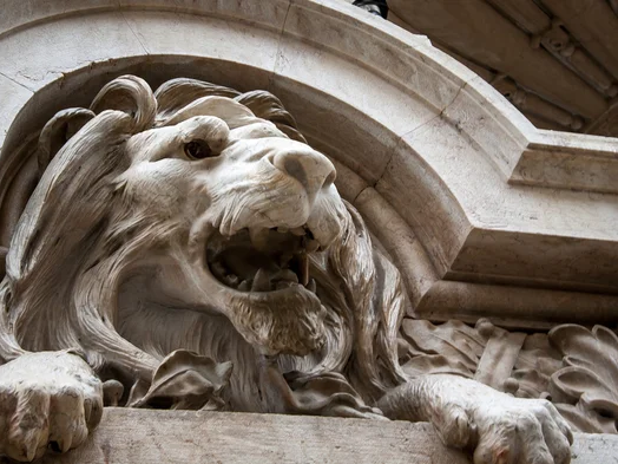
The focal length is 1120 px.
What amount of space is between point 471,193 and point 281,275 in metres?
0.77

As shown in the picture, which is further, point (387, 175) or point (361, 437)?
point (387, 175)

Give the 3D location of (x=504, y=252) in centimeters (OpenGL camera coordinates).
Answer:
(51, -5, -290)

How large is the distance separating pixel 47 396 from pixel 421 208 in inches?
54.5

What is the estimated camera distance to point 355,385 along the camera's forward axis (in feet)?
8.36

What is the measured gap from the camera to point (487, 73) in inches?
202

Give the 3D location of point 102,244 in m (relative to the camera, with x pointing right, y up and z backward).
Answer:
(-0.47, -0.03, -2.50)

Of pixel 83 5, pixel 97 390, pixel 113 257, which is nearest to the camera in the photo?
pixel 97 390

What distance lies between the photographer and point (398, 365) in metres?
2.60

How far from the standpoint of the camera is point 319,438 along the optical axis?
217 centimetres

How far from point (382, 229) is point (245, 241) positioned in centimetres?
78

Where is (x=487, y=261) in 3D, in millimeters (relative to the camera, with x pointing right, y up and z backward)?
(465, -77, -2912)

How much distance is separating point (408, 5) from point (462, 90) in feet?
6.65

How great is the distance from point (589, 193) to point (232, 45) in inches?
42.1

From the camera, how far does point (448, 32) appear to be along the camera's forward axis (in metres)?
5.04

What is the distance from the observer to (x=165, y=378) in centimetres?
225

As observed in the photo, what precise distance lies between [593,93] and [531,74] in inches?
12.1

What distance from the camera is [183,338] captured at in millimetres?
2492

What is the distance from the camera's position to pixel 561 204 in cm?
299

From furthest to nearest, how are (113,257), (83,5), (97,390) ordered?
(83,5) → (113,257) → (97,390)

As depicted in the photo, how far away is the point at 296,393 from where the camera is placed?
7.84 feet

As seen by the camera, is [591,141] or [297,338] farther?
[591,141]
